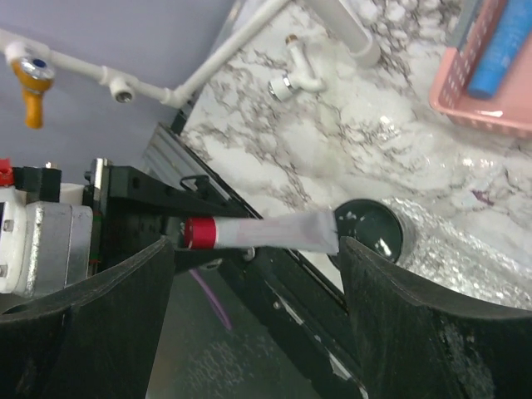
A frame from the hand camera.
> Which direction, left or right, do you sweep the tube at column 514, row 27 to get it closer to the gripper, as the camera sees it?
Left.
> When the gripper slides sideways to push the tube, which side of the gripper leads, left or right, from the camera's view?
Right.
> Is it true that the part of the pink perforated plastic basket at column 450, row 81 is anywhere but the right half of the image?
No.
